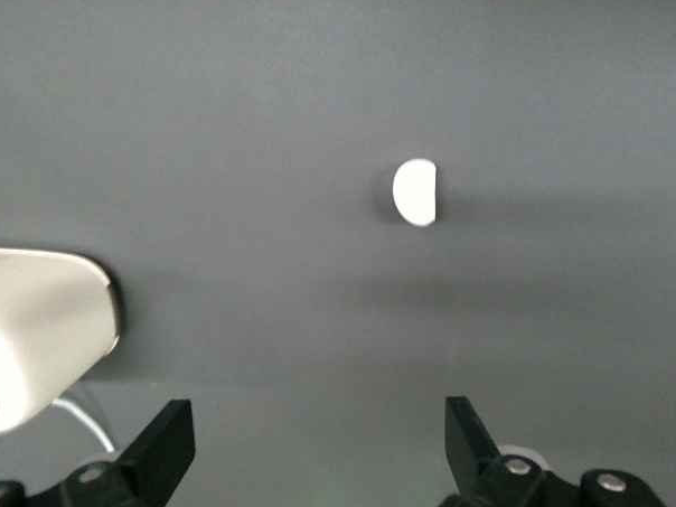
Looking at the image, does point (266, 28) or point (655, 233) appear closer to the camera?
point (266, 28)

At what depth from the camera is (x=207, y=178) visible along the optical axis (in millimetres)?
471

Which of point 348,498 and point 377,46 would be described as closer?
point 377,46

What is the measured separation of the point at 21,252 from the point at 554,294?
0.610 metres

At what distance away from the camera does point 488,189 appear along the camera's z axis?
0.452 meters

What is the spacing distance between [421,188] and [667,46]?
0.259 meters

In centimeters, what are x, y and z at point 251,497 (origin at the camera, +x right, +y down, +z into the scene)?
(-12.5, 35.3, 61.9)

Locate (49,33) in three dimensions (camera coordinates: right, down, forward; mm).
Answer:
(-284, -218, 436)

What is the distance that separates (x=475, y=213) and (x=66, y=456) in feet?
2.134

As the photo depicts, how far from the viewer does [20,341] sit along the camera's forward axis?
38.1 centimetres

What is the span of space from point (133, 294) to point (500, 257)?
1.412 feet

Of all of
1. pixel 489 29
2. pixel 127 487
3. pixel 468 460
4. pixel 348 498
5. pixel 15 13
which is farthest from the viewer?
pixel 348 498

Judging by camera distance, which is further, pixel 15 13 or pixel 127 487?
pixel 15 13

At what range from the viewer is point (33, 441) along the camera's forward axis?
0.616 metres

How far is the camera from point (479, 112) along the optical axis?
42.8cm

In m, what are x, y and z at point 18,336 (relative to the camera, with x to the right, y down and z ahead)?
(-0.279, 0.072, 0.381)

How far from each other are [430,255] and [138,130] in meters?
0.339

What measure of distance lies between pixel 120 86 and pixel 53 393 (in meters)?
0.314

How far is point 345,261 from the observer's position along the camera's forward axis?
49.0 centimetres

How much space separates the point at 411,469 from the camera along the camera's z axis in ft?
1.902

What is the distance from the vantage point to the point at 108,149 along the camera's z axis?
1.539ft

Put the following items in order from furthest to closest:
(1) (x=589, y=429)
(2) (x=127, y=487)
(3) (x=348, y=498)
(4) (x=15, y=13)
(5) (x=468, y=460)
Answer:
1. (3) (x=348, y=498)
2. (1) (x=589, y=429)
3. (4) (x=15, y=13)
4. (5) (x=468, y=460)
5. (2) (x=127, y=487)

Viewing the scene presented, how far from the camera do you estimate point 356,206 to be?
0.469 metres
